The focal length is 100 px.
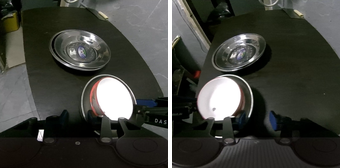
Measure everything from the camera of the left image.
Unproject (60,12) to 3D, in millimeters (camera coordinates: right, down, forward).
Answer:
(-113, -368, 384)

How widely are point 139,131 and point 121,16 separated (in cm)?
57.1

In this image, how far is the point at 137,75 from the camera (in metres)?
0.319

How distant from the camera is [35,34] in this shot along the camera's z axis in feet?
0.866

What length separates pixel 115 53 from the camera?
33.3 cm

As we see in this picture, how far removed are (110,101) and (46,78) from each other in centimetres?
14.6

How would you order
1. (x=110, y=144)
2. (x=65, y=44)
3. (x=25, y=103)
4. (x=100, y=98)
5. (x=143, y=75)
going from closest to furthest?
(x=110, y=144) → (x=100, y=98) → (x=65, y=44) → (x=143, y=75) → (x=25, y=103)

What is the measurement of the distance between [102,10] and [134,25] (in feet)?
0.856

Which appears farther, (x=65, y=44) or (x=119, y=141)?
(x=65, y=44)

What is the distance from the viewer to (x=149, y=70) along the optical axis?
377 millimetres

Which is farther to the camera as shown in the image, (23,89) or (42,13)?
(23,89)

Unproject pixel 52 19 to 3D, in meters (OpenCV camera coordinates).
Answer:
(-0.130, -0.285, 0.335)

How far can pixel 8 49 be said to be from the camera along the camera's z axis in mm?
993

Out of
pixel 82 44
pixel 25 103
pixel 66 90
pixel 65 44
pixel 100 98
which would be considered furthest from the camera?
pixel 25 103

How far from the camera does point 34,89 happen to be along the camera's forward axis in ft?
0.615

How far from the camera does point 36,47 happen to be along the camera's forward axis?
240 millimetres

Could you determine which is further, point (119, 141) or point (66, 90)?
point (66, 90)

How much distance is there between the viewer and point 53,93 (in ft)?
0.648

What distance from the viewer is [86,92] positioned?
0.495 ft

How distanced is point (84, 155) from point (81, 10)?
65.8 centimetres

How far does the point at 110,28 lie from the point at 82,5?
32.8 cm

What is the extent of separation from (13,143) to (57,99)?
153mm

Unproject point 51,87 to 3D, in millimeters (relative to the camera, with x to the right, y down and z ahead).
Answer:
(-70, 7, 202)
